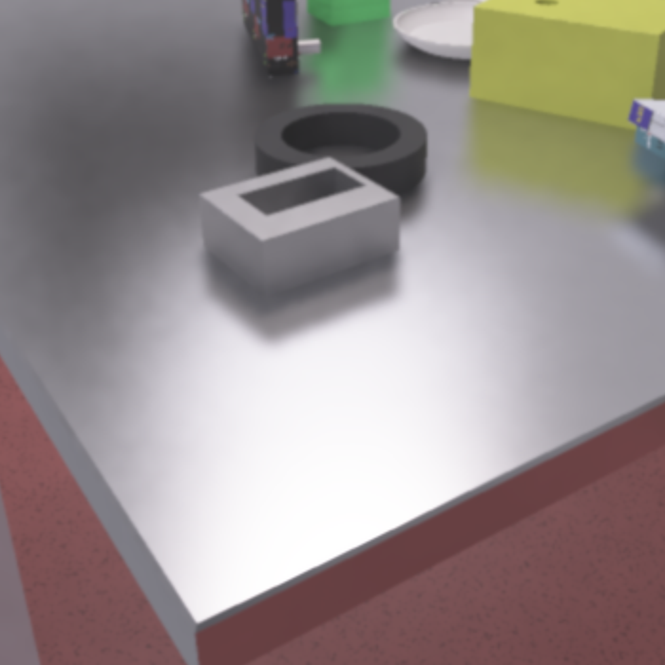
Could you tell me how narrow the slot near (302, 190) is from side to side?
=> approx. 3.1 cm
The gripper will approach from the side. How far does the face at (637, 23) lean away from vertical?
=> approx. 88 degrees
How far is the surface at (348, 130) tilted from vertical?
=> approx. 0 degrees
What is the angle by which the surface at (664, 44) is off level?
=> approx. 89 degrees
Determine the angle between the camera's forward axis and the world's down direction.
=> approx. 57 degrees
